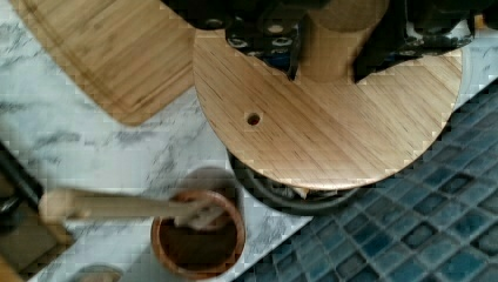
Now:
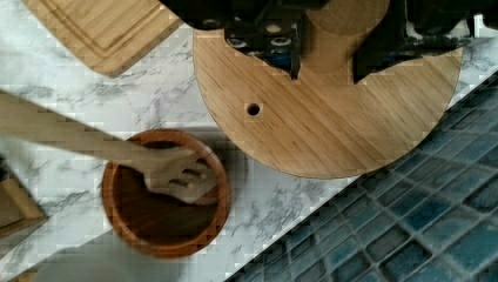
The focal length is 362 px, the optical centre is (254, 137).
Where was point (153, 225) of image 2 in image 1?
[183, 254]
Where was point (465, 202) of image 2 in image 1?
[402, 240]
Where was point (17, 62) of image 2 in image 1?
[48, 112]
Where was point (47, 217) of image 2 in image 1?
[75, 240]
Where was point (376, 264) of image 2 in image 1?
[343, 281]
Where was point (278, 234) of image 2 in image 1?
[267, 250]
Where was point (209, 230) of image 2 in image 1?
[229, 259]
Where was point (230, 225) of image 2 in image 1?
hidden
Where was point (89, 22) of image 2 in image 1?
[116, 85]
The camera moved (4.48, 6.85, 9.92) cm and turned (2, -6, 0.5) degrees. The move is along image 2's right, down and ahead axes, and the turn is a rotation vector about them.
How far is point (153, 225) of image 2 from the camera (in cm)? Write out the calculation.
Same point in image 1: (183, 254)
Lens distortion: small
Corrected for the turn = (183, 254) rotated by (-2, 6, -0.5) degrees = (222, 267)
Parallax in x = 222 - 153 = 69 px
Pixels from centre = 222 - 254 = -32 px
Depth = (focal length × move right - pixels from centre × move ahead) / parallax = (362 × 4.48 - (-32) × 9.92) / 69 = (1621.76 - (-317.44)) / 69 = 1939.2 / 69 = 28.1 cm
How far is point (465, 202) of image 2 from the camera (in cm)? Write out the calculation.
Same point in image 1: (402, 240)
Lens distortion: small
Corrected for the turn = (402, 240) rotated by (-2, 6, -0.5) degrees = (451, 258)
Parallax in y = 258 - 202 = 56 px
Pixels from centre = 258 - 137 = 121 px
Depth = (focal length × move down - pixels from centre × move ahead) / parallax = (362 × 6.85 - 121 × 9.92) / 56 = (2479.7 - 1200.32) / 56 = 1279.38 / 56 = 22.8 cm
